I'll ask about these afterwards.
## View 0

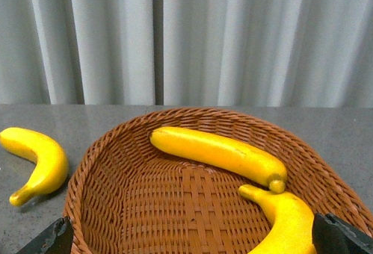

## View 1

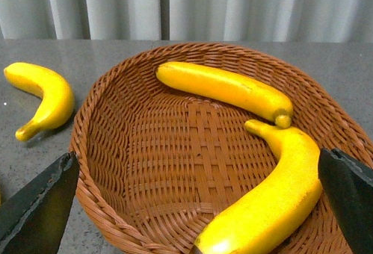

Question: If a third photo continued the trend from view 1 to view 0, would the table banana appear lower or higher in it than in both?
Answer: lower

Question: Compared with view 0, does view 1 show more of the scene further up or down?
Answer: down

